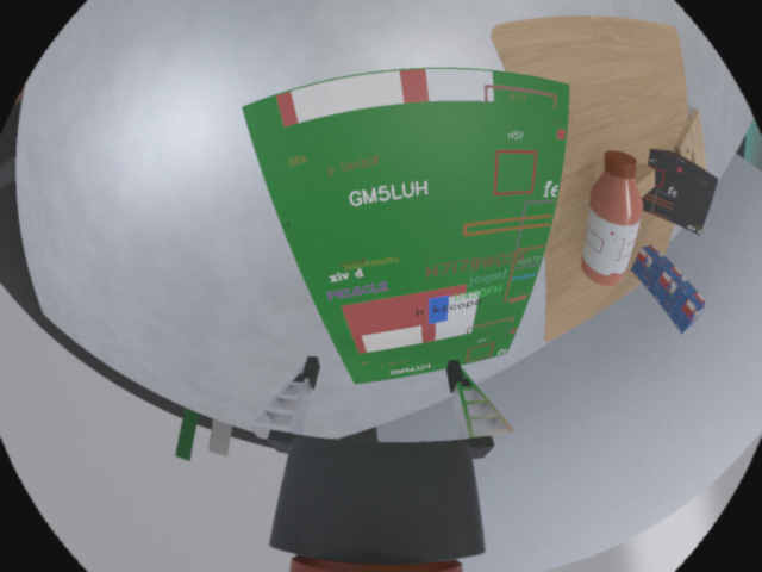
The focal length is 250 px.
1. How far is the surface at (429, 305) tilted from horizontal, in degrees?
around 0°
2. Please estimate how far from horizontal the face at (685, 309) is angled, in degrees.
around 90°
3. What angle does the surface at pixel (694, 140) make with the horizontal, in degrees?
around 0°
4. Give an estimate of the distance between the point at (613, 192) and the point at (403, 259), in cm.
around 18.6cm
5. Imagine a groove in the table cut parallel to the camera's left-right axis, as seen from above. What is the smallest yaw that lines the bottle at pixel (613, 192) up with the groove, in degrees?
around 68°
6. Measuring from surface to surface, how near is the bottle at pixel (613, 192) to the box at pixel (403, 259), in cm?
around 9.2cm
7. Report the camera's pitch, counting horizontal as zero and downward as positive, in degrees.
around 48°
